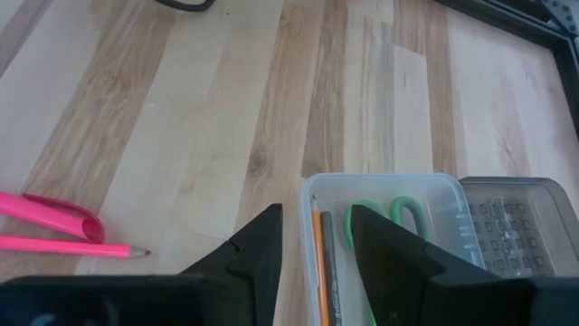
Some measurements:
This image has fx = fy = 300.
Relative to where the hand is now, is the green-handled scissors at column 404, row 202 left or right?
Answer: right
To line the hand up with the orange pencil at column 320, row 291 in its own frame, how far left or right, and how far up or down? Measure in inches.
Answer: 0.4 inches to the right, then 3.9 inches down
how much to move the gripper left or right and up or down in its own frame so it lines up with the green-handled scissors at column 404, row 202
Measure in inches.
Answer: 3.3 inches to the right, then 2.3 inches down
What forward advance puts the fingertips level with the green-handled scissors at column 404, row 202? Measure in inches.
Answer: 4.7 inches
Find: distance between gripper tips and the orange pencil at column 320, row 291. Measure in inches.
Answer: 4.7 inches
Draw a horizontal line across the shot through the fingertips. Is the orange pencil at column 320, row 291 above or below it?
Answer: below
